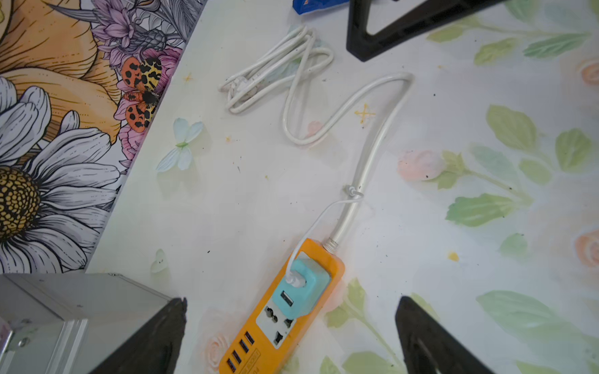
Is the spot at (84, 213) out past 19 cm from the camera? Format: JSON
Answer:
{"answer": true}
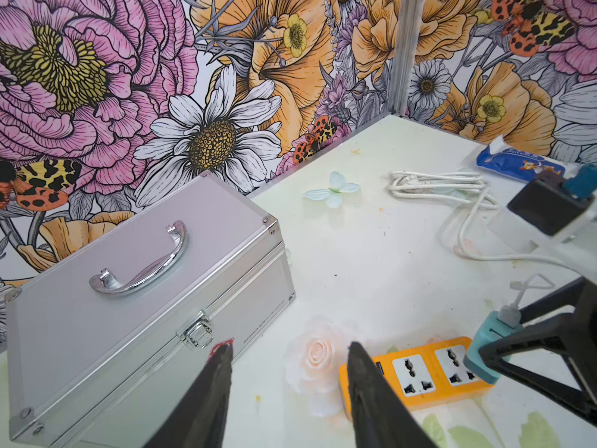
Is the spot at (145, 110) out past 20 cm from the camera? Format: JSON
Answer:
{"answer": true}
